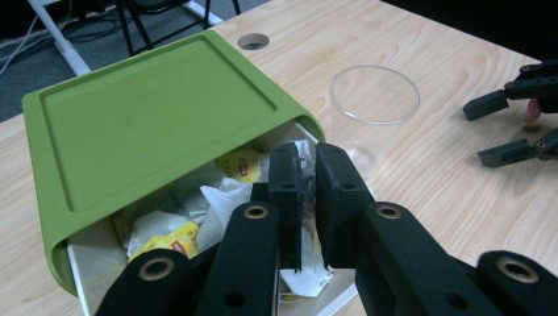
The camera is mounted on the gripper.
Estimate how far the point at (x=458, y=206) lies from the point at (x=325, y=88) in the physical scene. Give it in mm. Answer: Approximately 205 mm
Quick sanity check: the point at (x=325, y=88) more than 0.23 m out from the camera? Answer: Yes
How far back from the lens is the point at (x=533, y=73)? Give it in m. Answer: Approximately 0.288 m
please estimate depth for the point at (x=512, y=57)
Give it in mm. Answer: Approximately 399 mm
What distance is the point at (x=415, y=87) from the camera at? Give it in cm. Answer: Approximately 22.7 cm
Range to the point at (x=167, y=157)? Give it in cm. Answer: Approximately 15.1 cm
